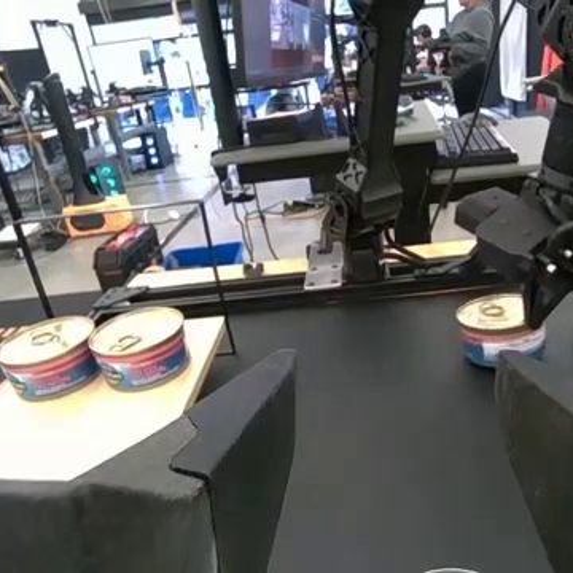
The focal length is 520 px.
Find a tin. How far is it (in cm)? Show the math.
Pixel: (137, 343)
Edge pixels: (98, 360), (183, 339)
Span in the image = sqrt((183 - 98)**2 + (360 - 339)**2) = 88 px
Physical span ~ 7.4 cm
Distance = focal length * physical span / span in the image = 520 * 7.4 / 88 = 43.7 cm
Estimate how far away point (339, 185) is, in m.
0.63
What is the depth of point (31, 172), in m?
3.96
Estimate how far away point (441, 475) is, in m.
0.40
